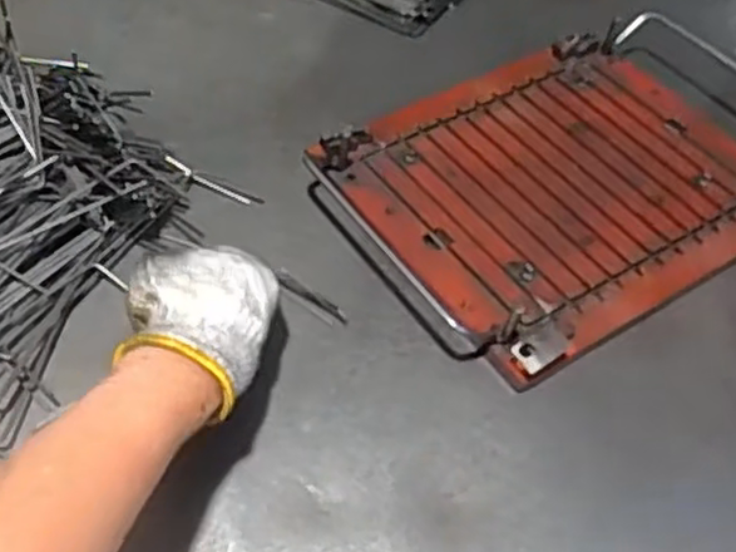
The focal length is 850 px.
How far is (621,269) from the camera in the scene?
616mm

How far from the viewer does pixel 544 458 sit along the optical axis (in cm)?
52.6

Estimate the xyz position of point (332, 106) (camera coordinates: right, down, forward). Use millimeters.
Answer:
(-31, -138, 698)

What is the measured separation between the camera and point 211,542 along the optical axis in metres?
0.471

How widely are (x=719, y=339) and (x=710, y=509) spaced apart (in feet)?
0.429

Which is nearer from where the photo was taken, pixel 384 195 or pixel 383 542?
pixel 383 542

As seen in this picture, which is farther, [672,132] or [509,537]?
[672,132]

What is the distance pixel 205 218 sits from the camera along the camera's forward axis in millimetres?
611

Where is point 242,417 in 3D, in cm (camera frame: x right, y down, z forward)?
(-7.9, 8.7, 52.1)

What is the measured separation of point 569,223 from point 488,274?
0.272 feet

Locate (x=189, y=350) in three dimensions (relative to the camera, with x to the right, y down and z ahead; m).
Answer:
(-0.090, 0.038, 0.421)

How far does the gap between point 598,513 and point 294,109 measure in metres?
0.380

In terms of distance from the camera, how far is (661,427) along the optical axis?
21.34 inches

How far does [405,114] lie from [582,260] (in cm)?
18.2

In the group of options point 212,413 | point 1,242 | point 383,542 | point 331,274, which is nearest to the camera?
point 212,413

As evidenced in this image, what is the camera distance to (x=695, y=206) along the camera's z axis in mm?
667

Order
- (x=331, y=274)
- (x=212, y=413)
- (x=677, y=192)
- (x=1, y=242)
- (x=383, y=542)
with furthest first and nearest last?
(x=677, y=192), (x=331, y=274), (x=1, y=242), (x=383, y=542), (x=212, y=413)

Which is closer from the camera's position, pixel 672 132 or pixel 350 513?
pixel 350 513

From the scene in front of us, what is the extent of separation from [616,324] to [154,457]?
0.334 metres

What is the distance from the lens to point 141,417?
373mm

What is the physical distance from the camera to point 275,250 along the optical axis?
60.6 cm

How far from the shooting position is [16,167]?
55.3 cm

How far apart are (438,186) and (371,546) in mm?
275
